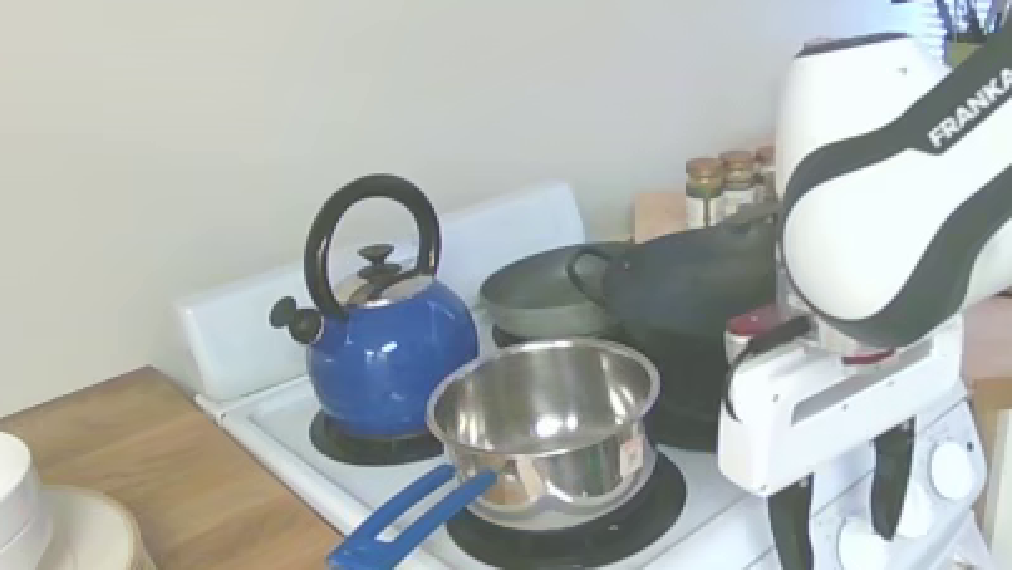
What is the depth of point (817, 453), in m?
0.60
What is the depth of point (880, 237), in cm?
42.7
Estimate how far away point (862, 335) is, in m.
0.46
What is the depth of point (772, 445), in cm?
57.2
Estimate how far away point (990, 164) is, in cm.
39.4
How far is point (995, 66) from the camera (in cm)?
38.5
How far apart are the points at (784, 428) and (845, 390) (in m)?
0.06
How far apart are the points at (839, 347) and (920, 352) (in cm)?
9.8
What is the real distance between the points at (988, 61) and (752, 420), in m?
0.25
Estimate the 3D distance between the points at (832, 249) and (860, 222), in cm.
1.9
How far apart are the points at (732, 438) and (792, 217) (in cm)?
17.0
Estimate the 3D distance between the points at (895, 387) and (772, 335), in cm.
11.5
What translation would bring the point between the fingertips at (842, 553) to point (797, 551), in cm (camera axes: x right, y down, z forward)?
-4.0, -1.4, -4.3
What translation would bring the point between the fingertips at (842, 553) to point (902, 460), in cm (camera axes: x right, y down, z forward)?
4.0, -6.4, -0.3
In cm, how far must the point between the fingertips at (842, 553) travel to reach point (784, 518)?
7.8
